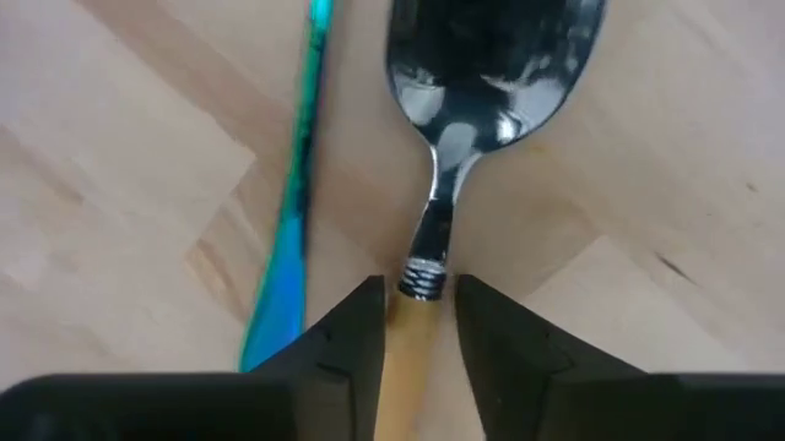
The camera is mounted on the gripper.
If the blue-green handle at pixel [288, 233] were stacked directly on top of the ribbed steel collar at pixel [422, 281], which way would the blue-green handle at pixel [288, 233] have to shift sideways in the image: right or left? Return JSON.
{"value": "right"}

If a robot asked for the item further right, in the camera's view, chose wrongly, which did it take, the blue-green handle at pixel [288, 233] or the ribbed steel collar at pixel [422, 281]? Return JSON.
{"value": "the blue-green handle"}

